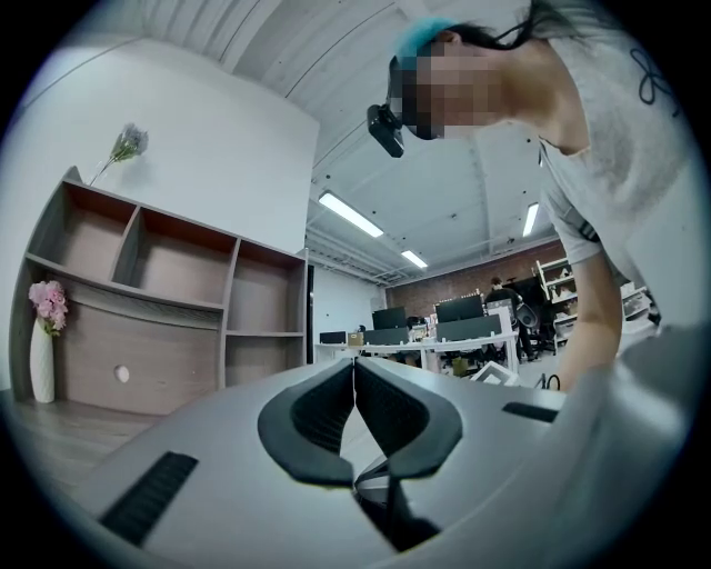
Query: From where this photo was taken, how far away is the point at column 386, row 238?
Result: 3.46 m
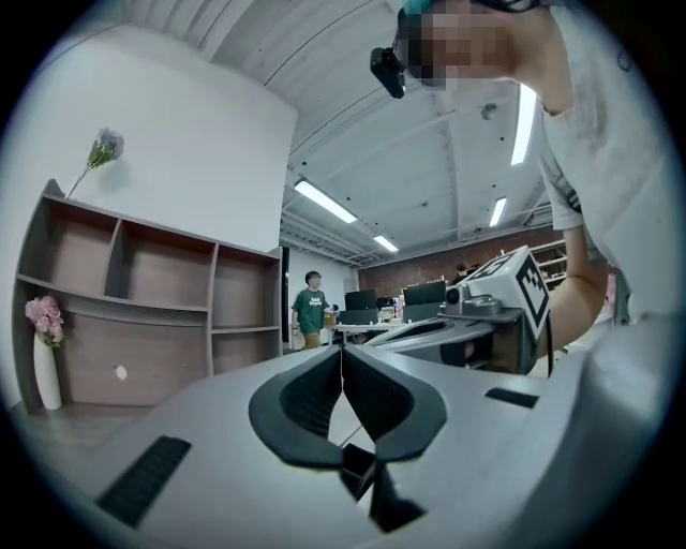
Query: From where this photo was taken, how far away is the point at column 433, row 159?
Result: 1.85 m
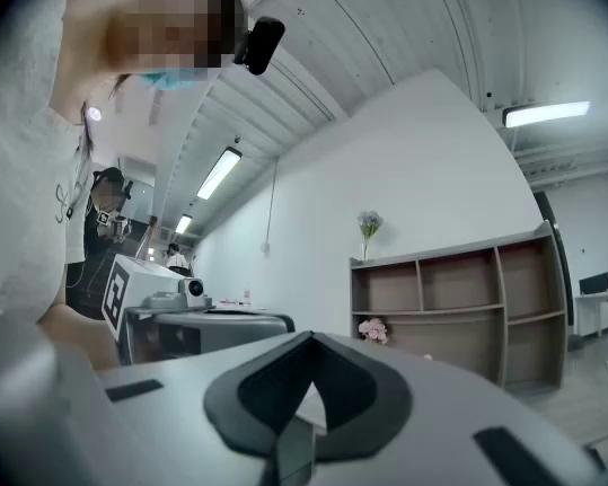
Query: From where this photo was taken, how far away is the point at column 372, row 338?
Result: 0.67 m
